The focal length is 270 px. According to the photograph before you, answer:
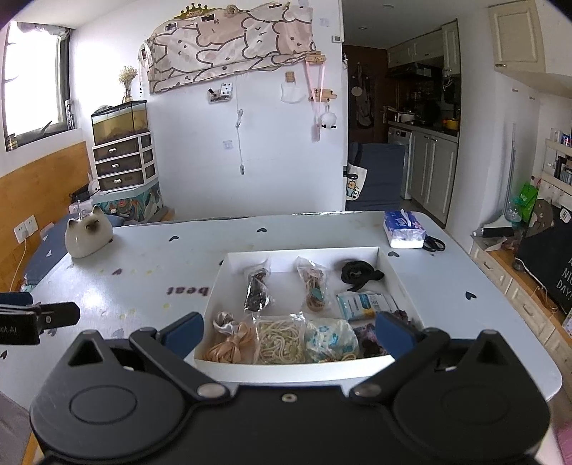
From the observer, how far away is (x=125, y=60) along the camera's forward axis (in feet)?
3.504

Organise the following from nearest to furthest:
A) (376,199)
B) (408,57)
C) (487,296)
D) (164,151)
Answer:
(487,296) → (164,151) → (376,199) → (408,57)

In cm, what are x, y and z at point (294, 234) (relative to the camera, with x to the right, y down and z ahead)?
(0.8, -3.7, 70.9)

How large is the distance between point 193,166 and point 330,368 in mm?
1494

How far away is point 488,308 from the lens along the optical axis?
16.19 inches

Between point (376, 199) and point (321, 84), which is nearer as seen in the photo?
point (321, 84)

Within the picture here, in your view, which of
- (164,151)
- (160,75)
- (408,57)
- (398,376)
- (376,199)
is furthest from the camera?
(408,57)

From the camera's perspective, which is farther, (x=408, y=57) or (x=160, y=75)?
(x=408, y=57)

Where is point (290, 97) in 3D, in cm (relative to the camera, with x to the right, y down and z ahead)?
(-0.8, -83.6, 130.7)

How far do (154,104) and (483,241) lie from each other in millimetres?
2375

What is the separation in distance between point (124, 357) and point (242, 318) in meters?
0.380

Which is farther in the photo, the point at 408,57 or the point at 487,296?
the point at 408,57

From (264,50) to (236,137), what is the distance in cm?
53.8

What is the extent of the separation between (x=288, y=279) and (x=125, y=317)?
0.345 meters

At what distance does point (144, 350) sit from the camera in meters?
0.070

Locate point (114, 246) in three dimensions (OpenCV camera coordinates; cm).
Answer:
(-54.9, -0.8, 69.3)

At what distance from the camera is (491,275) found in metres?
1.507

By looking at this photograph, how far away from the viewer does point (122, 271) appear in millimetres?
577

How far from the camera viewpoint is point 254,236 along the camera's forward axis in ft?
2.320

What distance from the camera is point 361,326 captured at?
0.388 meters

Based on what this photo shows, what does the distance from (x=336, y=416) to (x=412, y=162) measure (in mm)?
3087

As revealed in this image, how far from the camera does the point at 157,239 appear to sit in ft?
2.368

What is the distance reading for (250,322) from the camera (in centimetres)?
43.7
